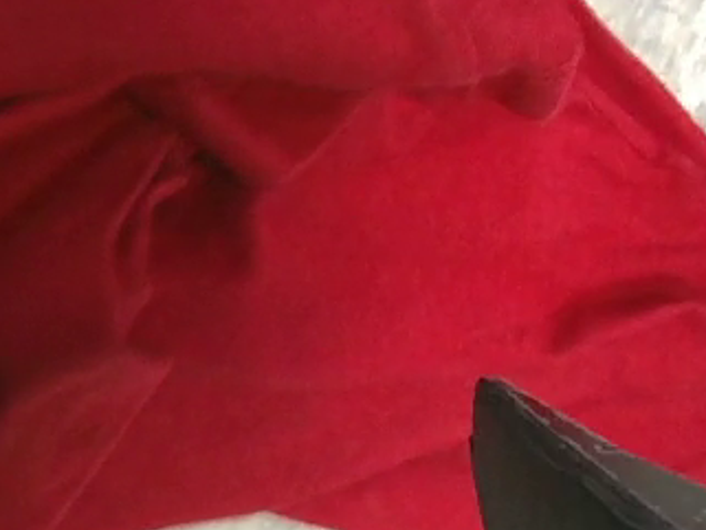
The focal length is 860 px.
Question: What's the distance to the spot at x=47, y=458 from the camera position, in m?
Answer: 0.180 m

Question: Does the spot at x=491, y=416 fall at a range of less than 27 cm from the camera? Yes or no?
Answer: yes

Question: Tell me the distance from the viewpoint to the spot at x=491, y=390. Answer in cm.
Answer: 14.2 cm

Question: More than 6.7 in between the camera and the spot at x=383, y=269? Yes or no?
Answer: yes

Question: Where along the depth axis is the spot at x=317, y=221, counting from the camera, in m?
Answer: 0.222 m

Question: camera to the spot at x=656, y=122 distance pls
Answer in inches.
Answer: 11.9 in

